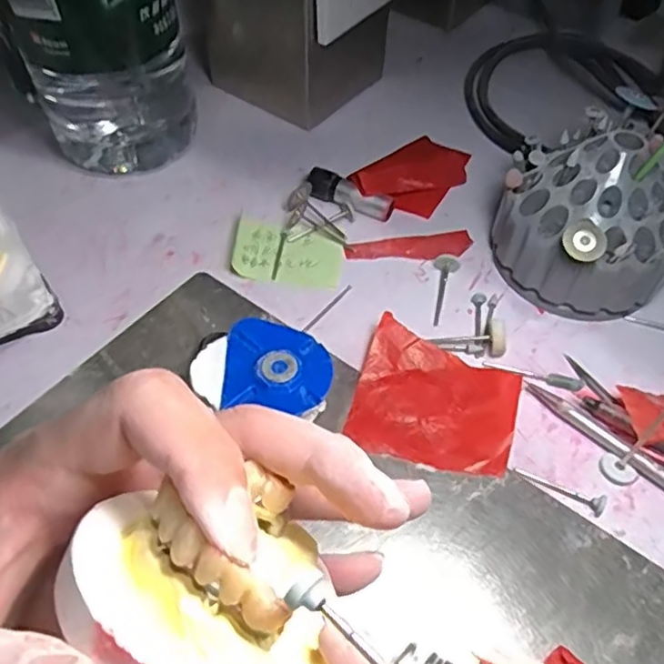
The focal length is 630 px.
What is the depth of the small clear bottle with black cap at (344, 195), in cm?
41.3
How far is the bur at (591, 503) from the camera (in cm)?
30.0
